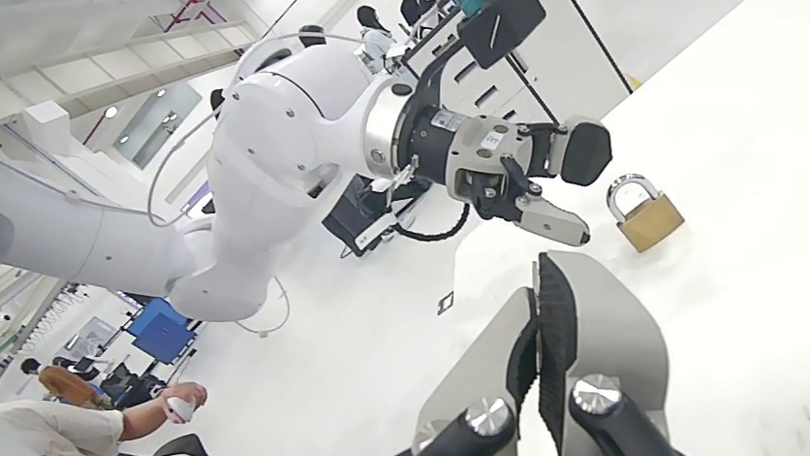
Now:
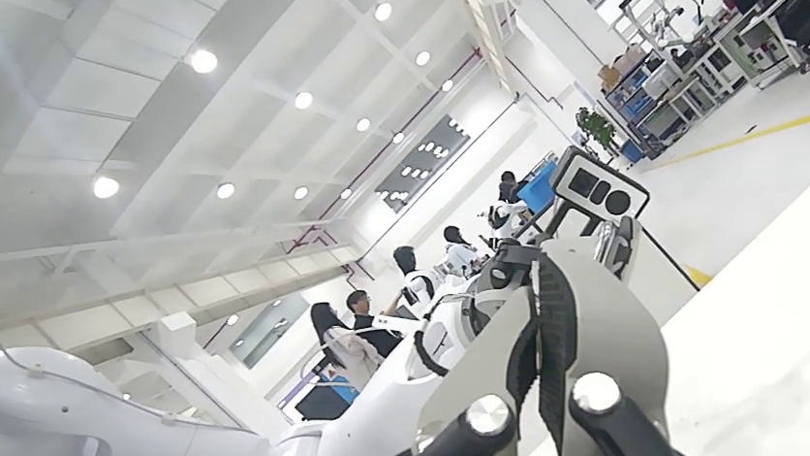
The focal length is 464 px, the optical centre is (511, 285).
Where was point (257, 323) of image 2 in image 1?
[141, 117]
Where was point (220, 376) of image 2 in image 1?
[109, 177]
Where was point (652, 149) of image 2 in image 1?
out of view
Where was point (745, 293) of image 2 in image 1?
[701, 77]
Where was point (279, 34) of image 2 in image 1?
out of view
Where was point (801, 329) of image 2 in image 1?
[756, 109]
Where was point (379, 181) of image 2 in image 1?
out of view
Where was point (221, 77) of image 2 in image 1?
out of view
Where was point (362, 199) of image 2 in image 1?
out of view
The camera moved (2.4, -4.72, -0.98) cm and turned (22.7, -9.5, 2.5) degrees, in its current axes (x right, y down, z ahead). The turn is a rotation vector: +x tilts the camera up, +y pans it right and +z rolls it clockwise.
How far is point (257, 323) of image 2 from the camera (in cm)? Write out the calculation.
Same point in image 1: (141, 117)
Lens distortion: too large to triangulate
Depth by eye ~ 625.6 cm
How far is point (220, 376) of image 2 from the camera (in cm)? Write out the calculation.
Same point in image 1: (109, 177)
Lens distortion: too large to triangulate
Depth by eye ~ 492.7 cm
